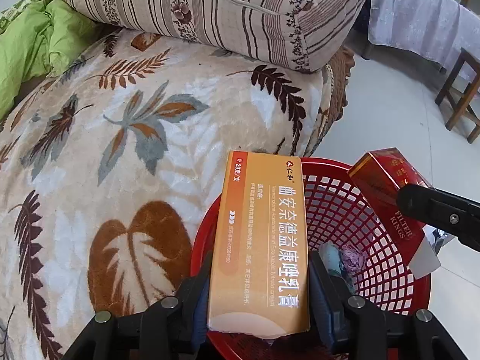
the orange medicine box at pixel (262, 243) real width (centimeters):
4.4
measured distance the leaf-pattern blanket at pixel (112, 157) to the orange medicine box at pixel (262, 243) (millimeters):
208
